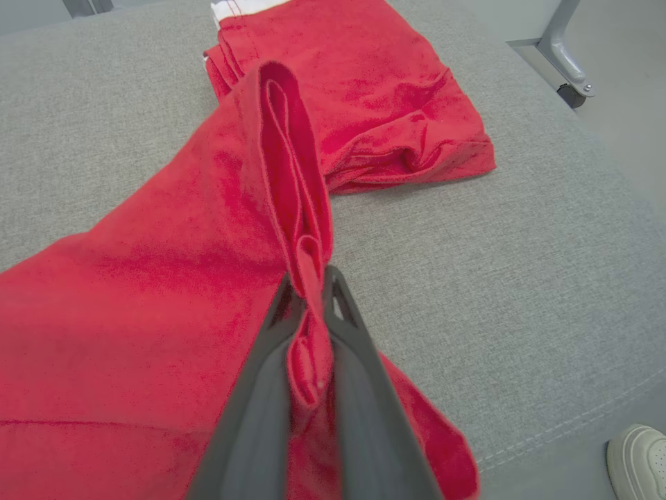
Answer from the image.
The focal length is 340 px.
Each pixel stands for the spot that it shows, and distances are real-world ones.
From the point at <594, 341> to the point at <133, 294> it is 25.3cm.
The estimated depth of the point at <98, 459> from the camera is 14.5cm.
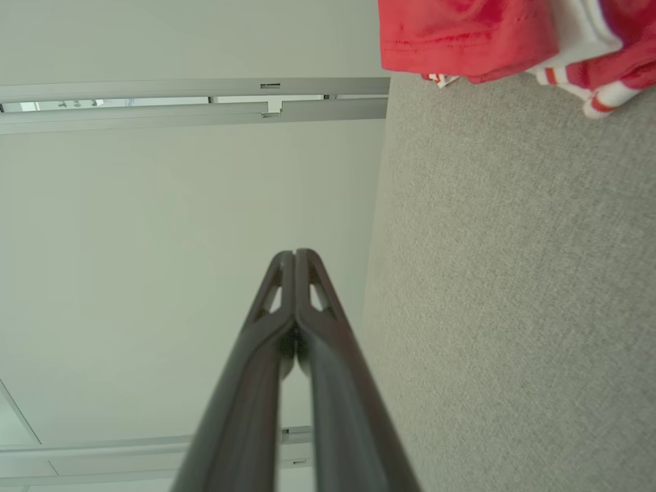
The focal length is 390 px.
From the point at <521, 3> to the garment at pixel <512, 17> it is 0.5cm.
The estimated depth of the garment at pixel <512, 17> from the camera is 13.9cm.
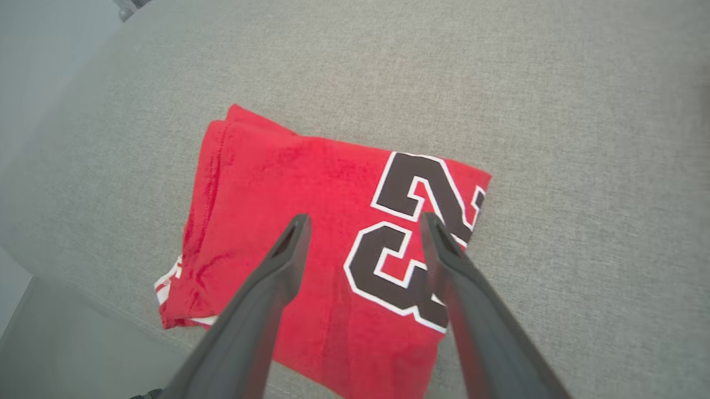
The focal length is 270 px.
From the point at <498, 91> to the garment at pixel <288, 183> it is 18.9cm.
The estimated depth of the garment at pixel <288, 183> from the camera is 19.8cm.
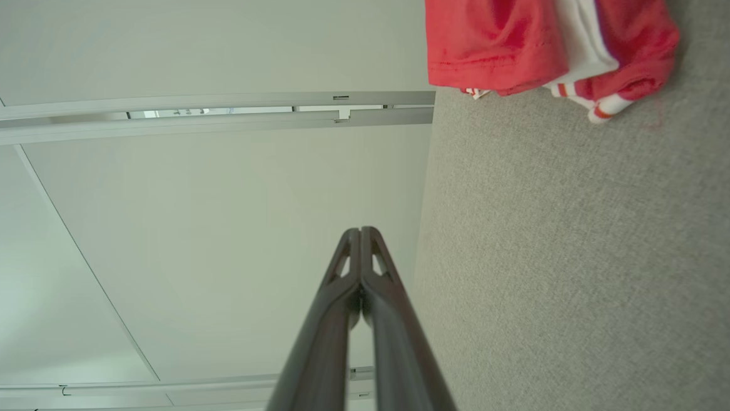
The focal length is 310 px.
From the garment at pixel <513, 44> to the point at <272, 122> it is 65.3cm.
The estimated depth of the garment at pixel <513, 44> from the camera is 15.2cm.
